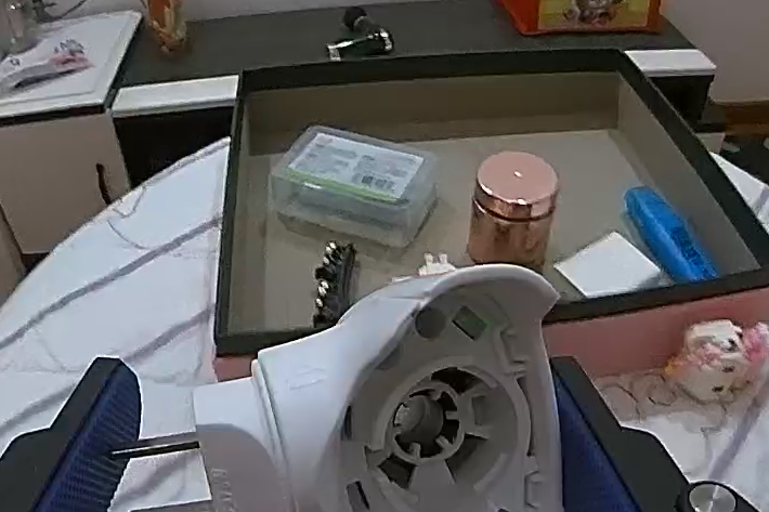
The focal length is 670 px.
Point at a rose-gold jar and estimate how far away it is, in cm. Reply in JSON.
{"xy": [516, 185], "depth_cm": 33.5}
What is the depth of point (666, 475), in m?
0.07
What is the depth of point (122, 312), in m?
0.36
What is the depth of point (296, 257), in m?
0.38
